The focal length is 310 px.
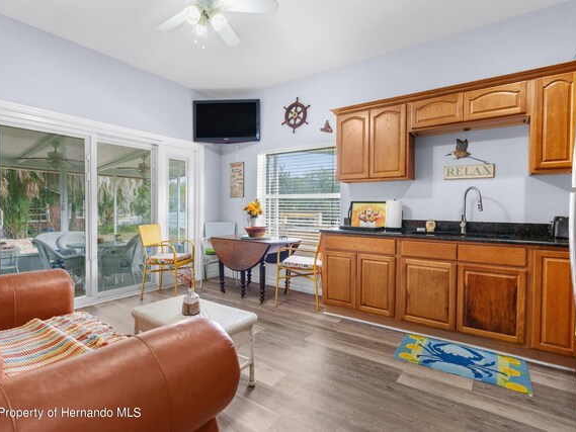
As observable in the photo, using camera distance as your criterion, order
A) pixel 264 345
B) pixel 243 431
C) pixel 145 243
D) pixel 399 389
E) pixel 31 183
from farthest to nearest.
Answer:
1. pixel 145 243
2. pixel 31 183
3. pixel 264 345
4. pixel 399 389
5. pixel 243 431

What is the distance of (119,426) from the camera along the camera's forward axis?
2.48 feet

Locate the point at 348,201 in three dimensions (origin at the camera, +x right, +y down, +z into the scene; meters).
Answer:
(0.72, -0.17, 3.77)

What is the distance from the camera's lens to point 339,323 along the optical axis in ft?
9.98

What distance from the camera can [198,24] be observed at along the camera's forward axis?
2.49 m

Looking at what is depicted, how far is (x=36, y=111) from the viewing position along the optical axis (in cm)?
291

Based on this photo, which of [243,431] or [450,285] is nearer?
[243,431]

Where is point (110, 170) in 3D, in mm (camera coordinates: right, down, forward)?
(-2125, -546, 3704)

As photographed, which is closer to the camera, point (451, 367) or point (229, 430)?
point (229, 430)

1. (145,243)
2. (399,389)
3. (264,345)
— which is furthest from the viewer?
(145,243)

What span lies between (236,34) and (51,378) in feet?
9.50

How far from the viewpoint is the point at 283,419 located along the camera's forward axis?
1662 millimetres

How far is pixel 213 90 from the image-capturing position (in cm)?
454

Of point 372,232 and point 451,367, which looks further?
point 372,232

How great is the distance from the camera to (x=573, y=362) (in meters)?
2.19

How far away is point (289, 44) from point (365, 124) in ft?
3.77

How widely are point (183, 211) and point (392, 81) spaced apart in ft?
10.4

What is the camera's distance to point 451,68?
10.2ft

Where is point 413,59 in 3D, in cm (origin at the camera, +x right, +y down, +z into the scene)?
(131, -164, 332)

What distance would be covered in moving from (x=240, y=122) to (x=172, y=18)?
1.99 meters

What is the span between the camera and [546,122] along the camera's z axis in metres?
2.44

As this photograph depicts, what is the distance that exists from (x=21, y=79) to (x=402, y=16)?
11.5 feet

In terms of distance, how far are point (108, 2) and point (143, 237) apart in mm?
2382
